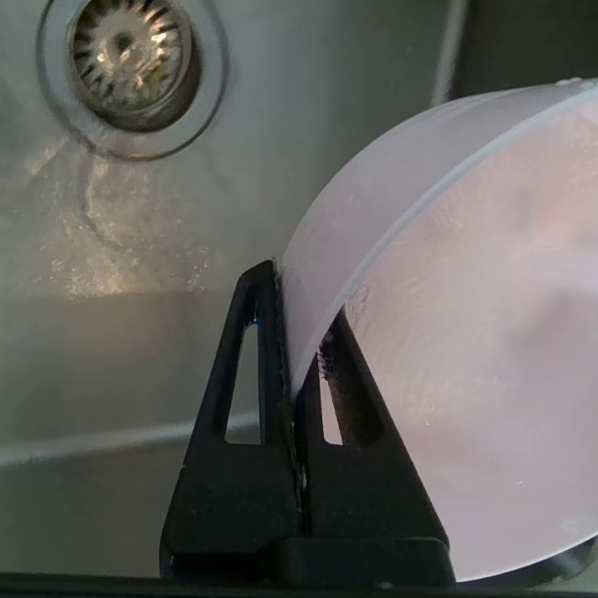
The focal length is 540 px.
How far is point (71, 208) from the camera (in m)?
0.353
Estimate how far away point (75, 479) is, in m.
0.381
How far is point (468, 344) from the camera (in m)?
0.183
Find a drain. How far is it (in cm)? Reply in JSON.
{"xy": [133, 52], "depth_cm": 33.4}
